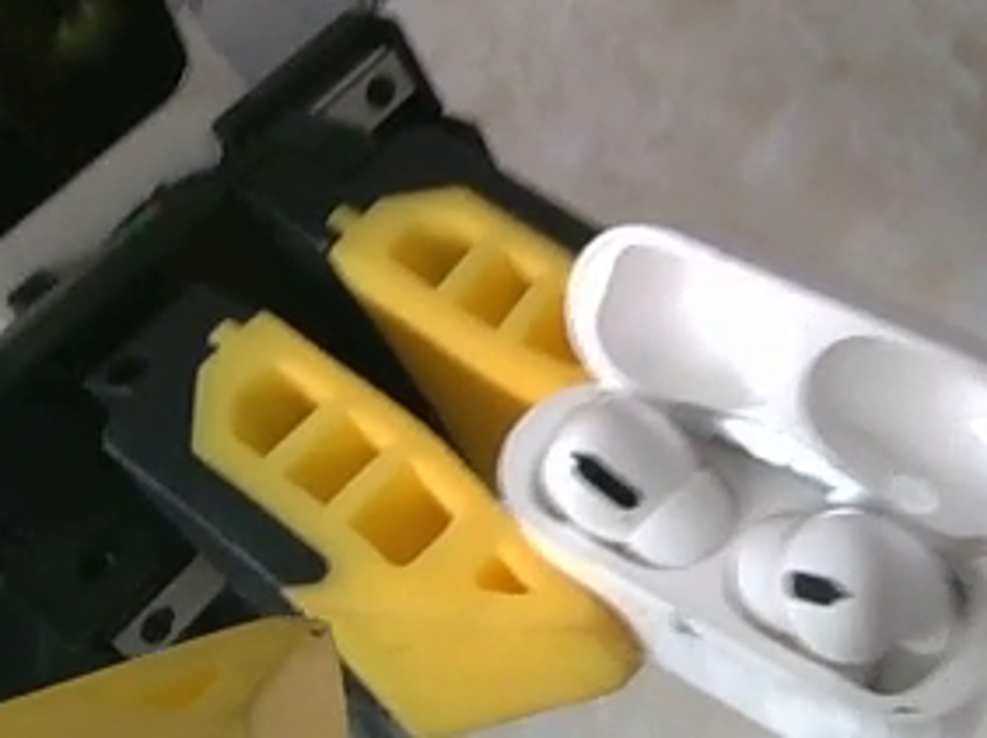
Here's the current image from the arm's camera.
Perspective aside, which is larger in reality, the white charging case seen at (827, 396) or the white earbud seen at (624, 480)? white charging case
Hey, the place where the white charging case seen at (827, 396) is: how would the white earbud seen at (624, 480) have to move to get there, in the camera's left/right, up/down and forward/back? Use millimeters. Positive means right and up and forward. [+22, +9, +1]
